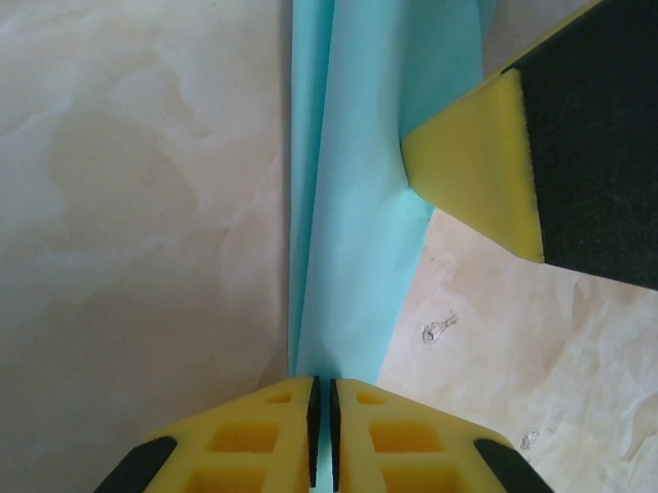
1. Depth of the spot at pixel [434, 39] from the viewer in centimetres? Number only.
10.4
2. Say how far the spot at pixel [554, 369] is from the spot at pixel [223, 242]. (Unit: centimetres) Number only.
13.7
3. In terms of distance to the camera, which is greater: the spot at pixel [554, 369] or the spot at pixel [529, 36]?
spot at pixel [554, 369]
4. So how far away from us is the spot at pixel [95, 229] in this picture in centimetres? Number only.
7.2
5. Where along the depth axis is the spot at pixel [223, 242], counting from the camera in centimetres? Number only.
8.4
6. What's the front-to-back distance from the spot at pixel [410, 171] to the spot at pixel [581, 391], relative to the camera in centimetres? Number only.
6.3
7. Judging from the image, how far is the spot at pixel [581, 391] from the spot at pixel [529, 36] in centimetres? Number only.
13.8
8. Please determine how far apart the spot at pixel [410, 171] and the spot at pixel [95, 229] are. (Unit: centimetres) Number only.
7.1
